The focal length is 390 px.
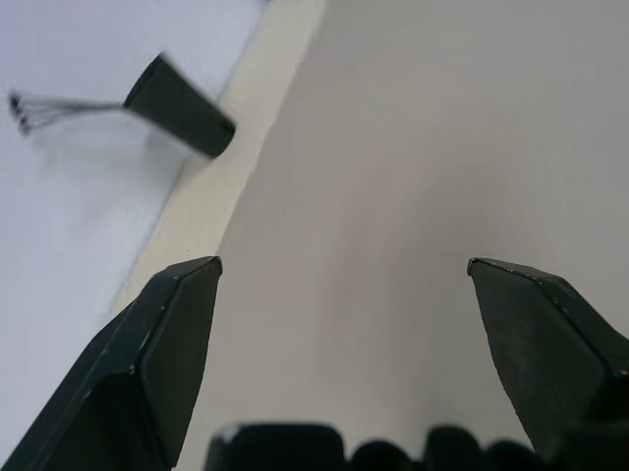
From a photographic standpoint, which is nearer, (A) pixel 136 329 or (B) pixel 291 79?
(A) pixel 136 329

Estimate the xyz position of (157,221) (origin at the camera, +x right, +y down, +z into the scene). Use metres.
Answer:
(-0.237, -0.026, 0.589)

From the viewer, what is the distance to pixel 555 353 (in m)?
0.068

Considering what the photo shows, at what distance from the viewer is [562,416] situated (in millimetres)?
67

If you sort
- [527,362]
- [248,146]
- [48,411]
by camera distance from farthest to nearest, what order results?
[248,146], [527,362], [48,411]

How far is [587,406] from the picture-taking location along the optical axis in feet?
0.202

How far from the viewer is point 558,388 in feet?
0.221

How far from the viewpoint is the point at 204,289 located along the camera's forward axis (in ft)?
0.289

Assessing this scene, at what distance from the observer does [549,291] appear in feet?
0.238

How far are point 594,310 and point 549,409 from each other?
0.77 inches

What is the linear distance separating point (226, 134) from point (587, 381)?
52.5 cm

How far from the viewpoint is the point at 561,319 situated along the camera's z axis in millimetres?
67

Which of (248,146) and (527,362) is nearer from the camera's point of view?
(527,362)

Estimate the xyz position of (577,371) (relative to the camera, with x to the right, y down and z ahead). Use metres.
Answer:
(0.044, 0.022, 0.063)

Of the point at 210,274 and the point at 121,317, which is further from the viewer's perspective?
the point at 210,274

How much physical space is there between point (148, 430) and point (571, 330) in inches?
2.81

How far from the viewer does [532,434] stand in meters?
0.074

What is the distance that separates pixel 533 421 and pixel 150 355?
0.233 ft

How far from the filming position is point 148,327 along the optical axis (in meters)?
0.063

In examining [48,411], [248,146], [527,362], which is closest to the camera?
[48,411]

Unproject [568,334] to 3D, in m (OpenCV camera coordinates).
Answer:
(0.043, 0.016, 0.065)
